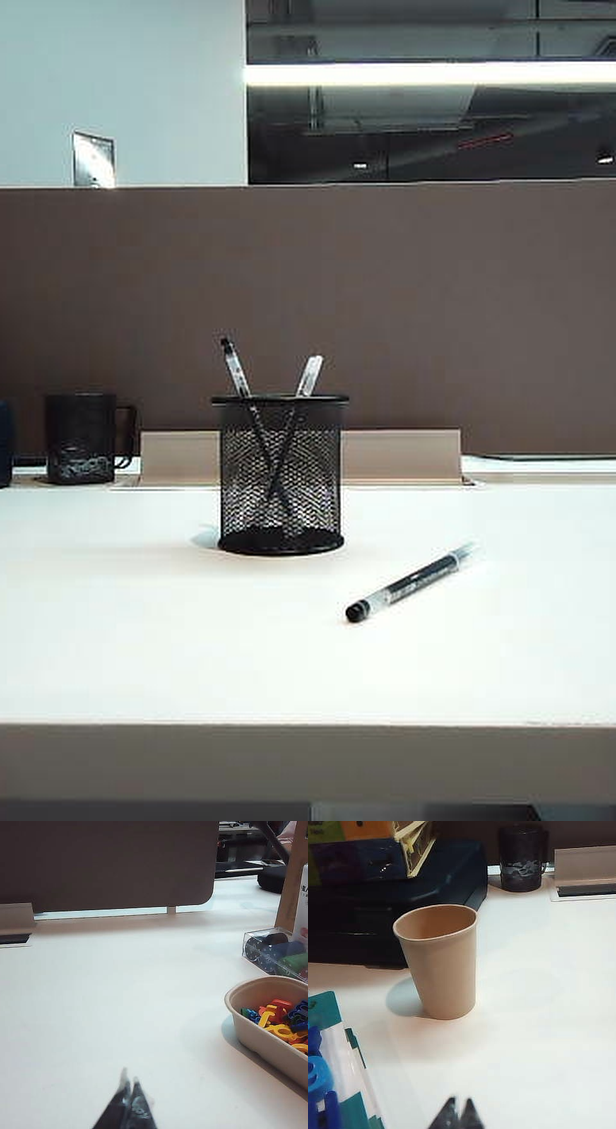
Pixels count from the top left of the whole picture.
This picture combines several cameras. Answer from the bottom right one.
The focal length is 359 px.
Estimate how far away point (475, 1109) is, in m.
0.261
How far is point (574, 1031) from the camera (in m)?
0.323
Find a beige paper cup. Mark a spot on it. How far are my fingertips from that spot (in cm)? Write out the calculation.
Where the fingertips would meet: pixel (458, 1113), depth ≈ 9.5 cm
Beige paper cup: pixel (439, 961), depth ≈ 30.6 cm
Ahead = object depth − fingertip depth = 30.6 − 9.5 = 21.1 cm
Right of the fingertips ≈ -3.7 cm
Down from the fingertips ≈ -4.4 cm
Distance = √(ahead² + right² + down²) = √(21.1² + (-3.7)² + (-4.4)²) = 21.9 cm
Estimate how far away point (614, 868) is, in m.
0.654
